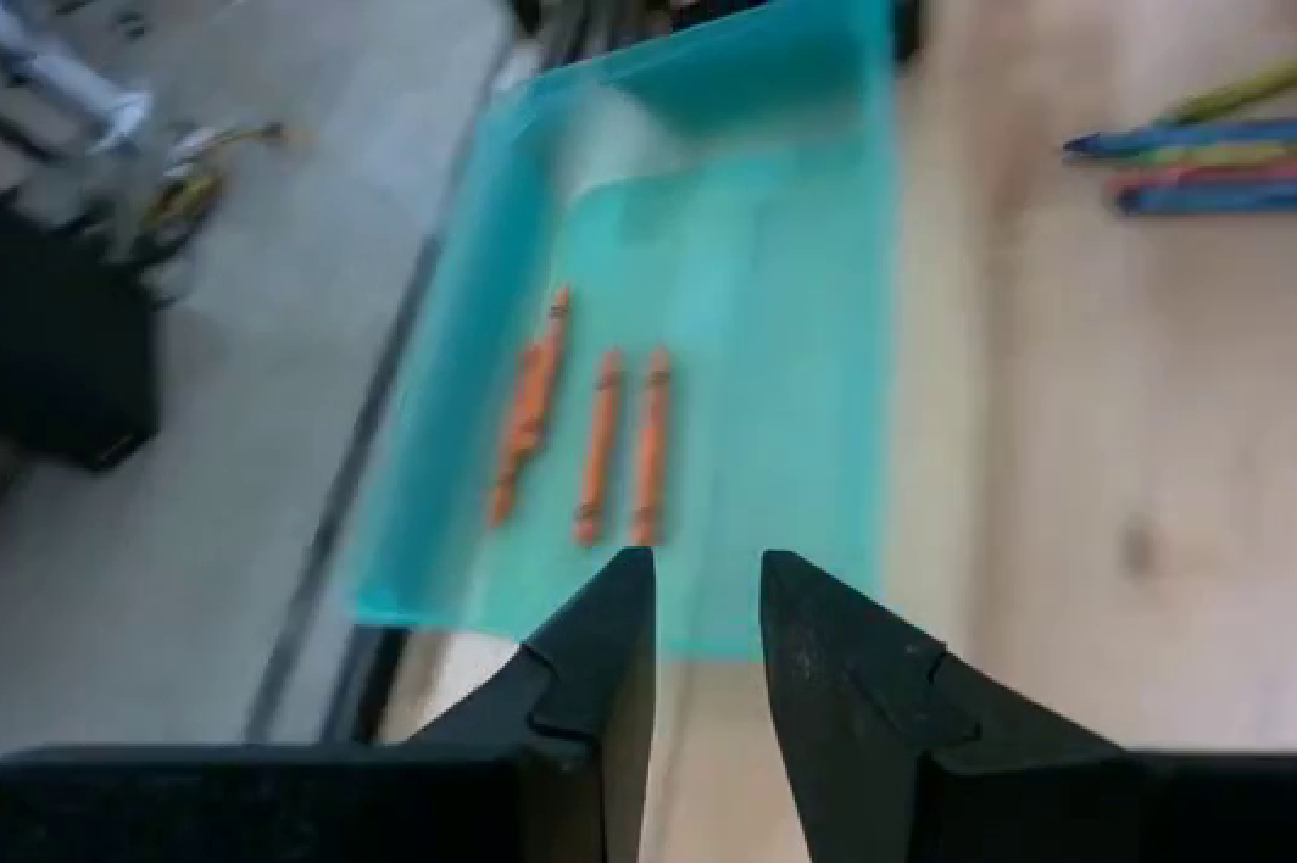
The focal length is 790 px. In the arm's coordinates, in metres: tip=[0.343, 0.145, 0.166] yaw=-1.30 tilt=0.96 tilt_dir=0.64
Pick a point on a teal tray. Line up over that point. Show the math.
Teal tray: pixel (778, 293)
Spot straight below the gripper: (931, 752)
Gap right in the picture ≈ -0.028 m
Gap up in the picture ≈ 0.184 m
Picture right, in the arm's axes = (cos(yaw), sin(yaw)) = (cos(-1.30), sin(-1.30)) = (0.267, -0.964)
Picture up, in the arm's axes = (-sin(yaw), cos(yaw)) = (0.964, 0.267)
Move = gap right × picture right + gap up × picture up = -0.028 × (0.267, -0.964) + 0.184 × (0.964, 0.267) = (0.170, 0.076) m
New position = tip + move = (0.343, 0.145) + (0.170, 0.076) = (0.513, 0.221) m
Distance to move = √(0.170² + 0.076²) = 0.186 m
Lined up to begin with (within 0.02 m)? 0.186 ≥ 0.02, so no
